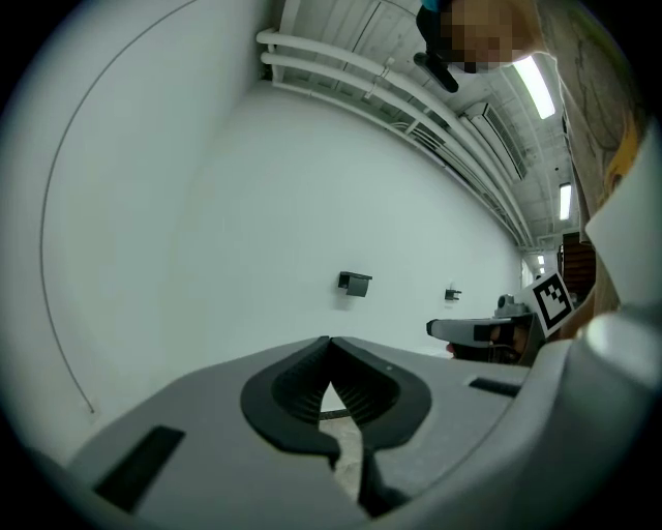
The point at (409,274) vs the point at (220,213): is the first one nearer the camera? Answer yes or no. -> no
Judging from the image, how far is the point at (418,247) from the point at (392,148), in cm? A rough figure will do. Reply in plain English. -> The point at (418,247) and the point at (392,148) are 100cm apart.
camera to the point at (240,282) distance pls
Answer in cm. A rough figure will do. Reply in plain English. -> The camera is separated from the point at (240,282) by 80cm.
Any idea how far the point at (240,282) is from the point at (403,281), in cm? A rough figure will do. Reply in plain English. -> Going straight from the point at (240,282) to the point at (403,281) covers 113cm.
